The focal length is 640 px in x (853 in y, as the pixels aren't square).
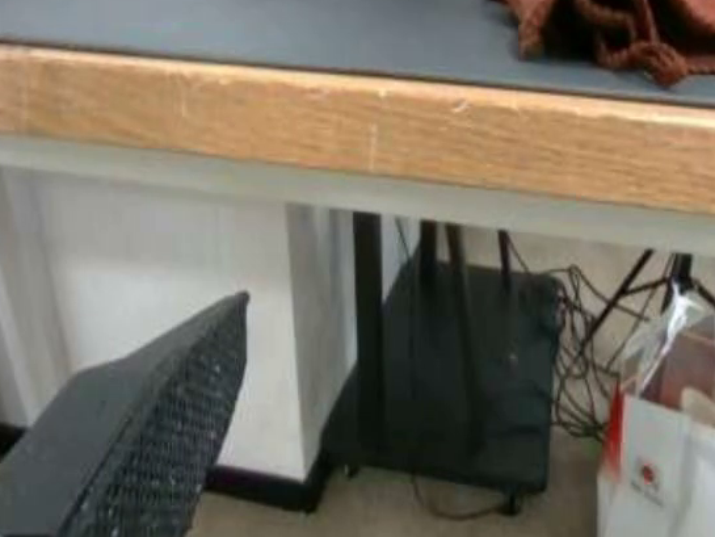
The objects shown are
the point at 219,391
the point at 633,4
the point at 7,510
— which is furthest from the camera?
the point at 633,4

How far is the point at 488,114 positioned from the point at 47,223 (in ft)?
3.54

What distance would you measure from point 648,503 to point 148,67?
2.973 ft

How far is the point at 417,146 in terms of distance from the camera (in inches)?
8.16

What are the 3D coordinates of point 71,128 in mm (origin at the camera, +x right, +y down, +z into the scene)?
(-102, -38, 251)

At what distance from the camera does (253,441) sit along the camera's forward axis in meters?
1.17

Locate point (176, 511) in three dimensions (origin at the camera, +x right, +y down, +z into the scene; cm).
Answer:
(-2.7, 2.8, 10.0)

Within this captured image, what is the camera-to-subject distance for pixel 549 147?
19.2cm

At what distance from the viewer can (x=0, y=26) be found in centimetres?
27.8

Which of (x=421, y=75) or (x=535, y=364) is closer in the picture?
(x=421, y=75)

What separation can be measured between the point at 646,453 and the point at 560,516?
0.27 m

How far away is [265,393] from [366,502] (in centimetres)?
24.8

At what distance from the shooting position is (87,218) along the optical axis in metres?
1.10

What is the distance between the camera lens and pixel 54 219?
1124 mm

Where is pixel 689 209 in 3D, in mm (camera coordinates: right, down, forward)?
(102, -14, 183)

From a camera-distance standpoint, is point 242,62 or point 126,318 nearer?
point 242,62

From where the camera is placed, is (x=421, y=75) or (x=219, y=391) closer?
(x=219, y=391)

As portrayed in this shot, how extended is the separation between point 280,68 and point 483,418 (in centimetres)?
103.9

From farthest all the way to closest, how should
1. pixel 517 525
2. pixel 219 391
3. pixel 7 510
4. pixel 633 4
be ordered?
pixel 517 525 → pixel 633 4 → pixel 219 391 → pixel 7 510

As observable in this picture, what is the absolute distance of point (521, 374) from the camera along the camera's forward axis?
1.28 metres

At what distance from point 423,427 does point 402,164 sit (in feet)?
3.41

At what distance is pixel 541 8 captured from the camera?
8.74 inches

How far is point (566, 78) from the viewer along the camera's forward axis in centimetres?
20.5
